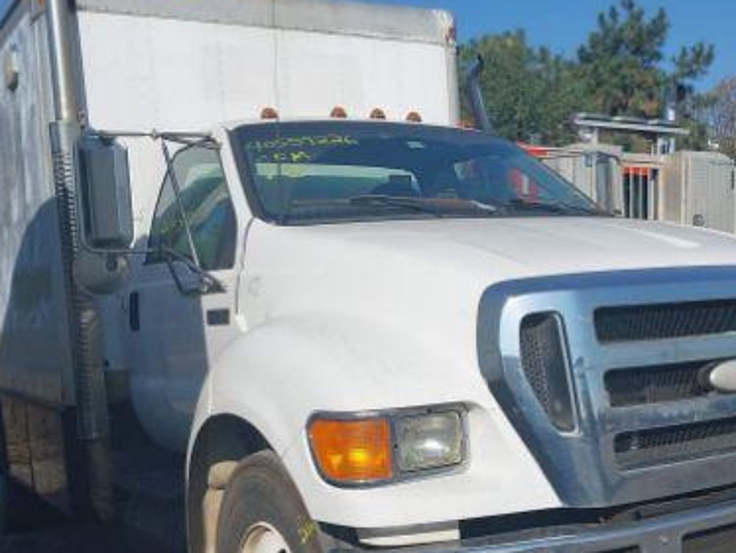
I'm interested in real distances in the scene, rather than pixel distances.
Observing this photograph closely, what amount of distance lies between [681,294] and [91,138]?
7.94 ft

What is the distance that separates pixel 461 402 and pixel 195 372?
6.00 ft

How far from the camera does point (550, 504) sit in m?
3.11

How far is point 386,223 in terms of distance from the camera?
4.24 meters

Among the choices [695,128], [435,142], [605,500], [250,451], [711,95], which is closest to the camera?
[605,500]

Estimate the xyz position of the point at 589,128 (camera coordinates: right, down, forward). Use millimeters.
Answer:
(2881, -1917, 14135)

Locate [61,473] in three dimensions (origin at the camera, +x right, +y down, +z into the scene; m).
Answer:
(-1.57, 1.01, 5.65)

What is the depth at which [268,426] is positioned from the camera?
350 cm

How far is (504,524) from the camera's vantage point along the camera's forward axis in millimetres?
3190

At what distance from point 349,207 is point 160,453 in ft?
5.67

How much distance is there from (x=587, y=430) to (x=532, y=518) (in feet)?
1.06

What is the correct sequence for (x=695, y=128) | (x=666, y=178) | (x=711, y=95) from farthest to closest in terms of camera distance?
(x=711, y=95) > (x=695, y=128) > (x=666, y=178)

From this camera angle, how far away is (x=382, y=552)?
310cm

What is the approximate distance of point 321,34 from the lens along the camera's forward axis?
6387 millimetres

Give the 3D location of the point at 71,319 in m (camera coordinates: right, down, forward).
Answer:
(-1.48, 0.22, 5.54)

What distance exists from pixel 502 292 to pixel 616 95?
124ft

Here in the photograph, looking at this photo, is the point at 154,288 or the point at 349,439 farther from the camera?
the point at 154,288

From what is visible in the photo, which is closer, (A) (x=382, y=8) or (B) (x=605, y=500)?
(B) (x=605, y=500)

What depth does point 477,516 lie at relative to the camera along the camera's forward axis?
10.2 feet

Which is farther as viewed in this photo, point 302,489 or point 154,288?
point 154,288

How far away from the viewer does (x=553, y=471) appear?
3107 mm

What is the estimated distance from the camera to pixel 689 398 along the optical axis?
335 cm

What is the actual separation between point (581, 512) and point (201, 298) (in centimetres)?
206
